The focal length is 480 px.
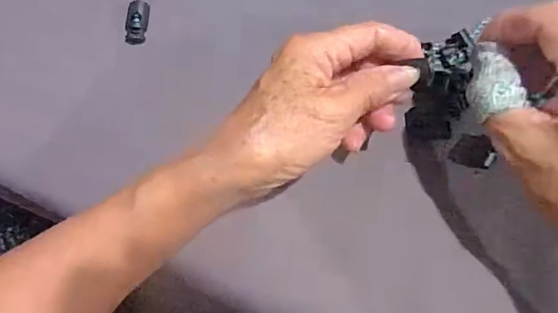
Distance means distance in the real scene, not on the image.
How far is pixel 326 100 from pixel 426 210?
0.113 metres

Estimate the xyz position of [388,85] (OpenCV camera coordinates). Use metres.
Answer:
(0.057, -0.039, 0.269)

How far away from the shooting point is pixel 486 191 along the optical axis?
1.049ft

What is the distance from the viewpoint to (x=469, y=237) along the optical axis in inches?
12.54

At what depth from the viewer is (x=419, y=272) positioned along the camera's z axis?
0.308 meters

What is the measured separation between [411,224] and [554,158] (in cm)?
9.7

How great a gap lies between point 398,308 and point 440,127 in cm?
11.5

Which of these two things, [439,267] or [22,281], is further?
[439,267]

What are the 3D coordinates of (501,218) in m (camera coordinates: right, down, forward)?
(0.132, 0.036, 0.317)

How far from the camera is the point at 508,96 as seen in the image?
245 mm

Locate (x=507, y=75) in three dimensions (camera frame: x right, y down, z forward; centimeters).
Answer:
(10.8, -4.0, 24.8)

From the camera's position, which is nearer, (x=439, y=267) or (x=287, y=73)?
(x=287, y=73)

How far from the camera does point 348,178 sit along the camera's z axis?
316mm

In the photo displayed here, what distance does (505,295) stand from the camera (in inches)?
12.32

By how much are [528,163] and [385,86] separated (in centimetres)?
7.5

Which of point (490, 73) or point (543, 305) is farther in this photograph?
point (543, 305)

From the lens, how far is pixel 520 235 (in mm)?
314

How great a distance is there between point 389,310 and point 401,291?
0.042 feet

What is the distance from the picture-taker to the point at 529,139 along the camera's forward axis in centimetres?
23.8

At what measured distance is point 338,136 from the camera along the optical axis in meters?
0.250

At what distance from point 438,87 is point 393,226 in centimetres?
9.4
